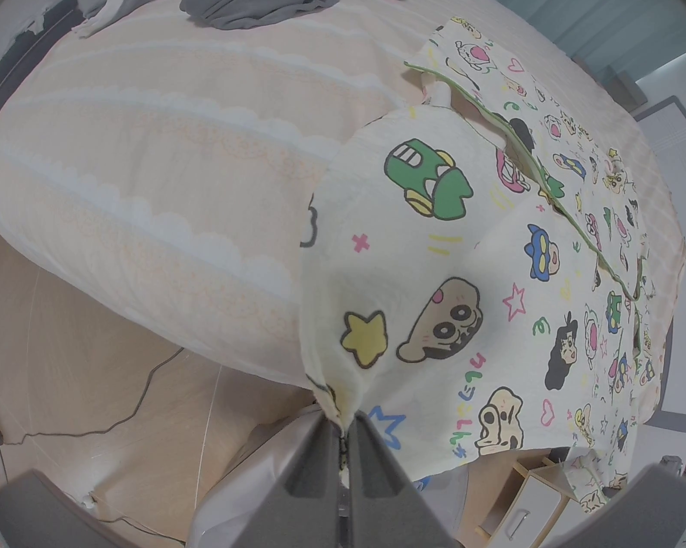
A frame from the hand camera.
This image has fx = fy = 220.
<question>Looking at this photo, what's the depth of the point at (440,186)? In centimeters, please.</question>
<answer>10.5 centimeters</answer>
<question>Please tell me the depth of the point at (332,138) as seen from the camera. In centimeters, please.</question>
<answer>12.1 centimeters</answer>
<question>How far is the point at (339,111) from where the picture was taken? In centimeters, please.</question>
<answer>12.7 centimeters</answer>
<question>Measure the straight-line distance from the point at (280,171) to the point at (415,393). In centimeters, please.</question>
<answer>13.5 centimeters</answer>
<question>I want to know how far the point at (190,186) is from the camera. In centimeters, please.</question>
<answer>10.4 centimeters</answer>
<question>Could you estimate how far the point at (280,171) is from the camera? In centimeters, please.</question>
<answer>11.2 centimeters</answer>
